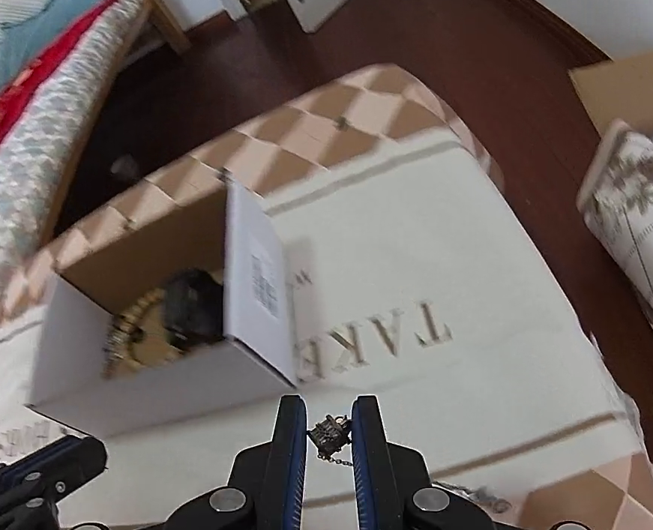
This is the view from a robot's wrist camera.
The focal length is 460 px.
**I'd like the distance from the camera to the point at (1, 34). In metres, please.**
1.57 metres

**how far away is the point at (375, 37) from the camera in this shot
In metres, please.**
1.36 metres

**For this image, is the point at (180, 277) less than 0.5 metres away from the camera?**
yes

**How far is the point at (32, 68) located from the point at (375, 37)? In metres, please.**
1.19 metres

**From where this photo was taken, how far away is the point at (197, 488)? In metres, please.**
0.26 metres

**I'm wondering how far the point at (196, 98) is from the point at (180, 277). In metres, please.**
1.49 metres

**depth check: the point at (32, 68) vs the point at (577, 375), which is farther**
the point at (32, 68)

